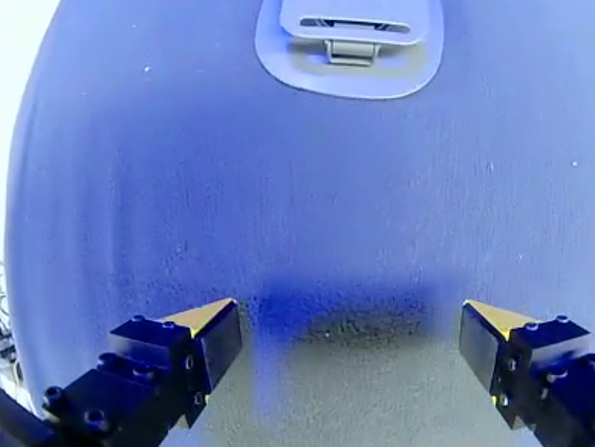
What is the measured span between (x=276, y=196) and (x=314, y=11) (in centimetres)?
7.2

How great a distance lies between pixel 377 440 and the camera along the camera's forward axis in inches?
4.60

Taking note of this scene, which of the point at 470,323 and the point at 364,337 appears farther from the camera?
the point at 364,337

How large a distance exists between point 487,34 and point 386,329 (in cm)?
14.0

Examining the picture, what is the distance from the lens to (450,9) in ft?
0.376

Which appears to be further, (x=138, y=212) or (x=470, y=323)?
(x=138, y=212)

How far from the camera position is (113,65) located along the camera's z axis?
131mm

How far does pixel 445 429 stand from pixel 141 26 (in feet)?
0.796

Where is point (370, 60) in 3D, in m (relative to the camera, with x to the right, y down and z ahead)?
(0.028, -0.065, 0.114)

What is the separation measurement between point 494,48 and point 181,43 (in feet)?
0.484

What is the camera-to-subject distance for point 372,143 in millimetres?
118

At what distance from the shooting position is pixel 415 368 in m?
0.116

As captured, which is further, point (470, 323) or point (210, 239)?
point (210, 239)

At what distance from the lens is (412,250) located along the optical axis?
116mm

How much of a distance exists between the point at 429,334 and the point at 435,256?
32mm

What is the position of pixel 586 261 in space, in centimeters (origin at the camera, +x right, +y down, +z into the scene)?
(13.4, 2.3, 10.6)

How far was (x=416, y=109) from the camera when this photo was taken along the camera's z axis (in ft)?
0.381

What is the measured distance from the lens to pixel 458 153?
0.114 m

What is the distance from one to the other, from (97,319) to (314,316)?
10.5cm

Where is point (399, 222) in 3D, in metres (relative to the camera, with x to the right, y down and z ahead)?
(0.038, 0.000, 0.117)

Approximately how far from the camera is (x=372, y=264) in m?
0.118
